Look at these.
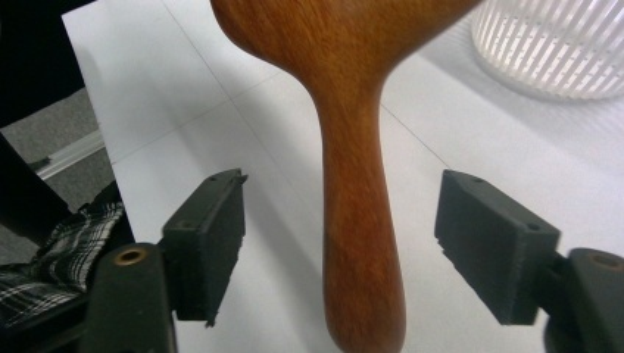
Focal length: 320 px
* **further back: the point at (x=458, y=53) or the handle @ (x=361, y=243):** point at (x=458, y=53)
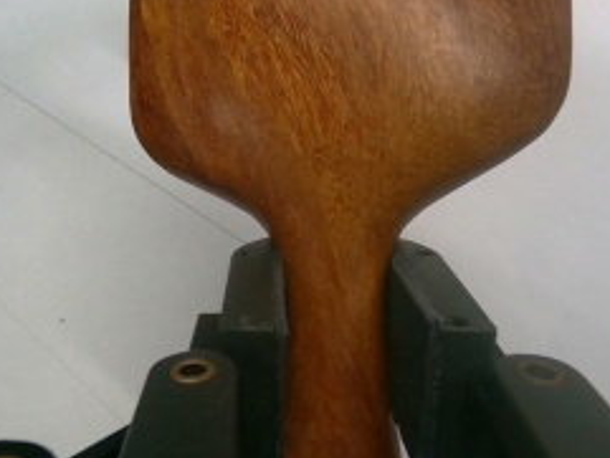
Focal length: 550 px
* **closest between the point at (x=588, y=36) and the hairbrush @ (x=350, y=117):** hairbrush @ (x=350, y=117)
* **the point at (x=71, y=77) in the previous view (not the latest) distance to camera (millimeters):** 1158
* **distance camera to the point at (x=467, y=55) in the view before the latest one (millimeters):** 258
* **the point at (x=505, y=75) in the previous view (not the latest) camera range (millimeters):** 237
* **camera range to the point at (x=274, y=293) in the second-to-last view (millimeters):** 186
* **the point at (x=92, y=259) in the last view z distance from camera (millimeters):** 259
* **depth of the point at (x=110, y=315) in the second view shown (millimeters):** 241
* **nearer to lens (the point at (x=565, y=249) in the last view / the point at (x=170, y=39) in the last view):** point at (x=170, y=39) in the last view
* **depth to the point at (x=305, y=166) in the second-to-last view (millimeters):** 226
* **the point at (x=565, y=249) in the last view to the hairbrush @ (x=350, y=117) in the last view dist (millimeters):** 181
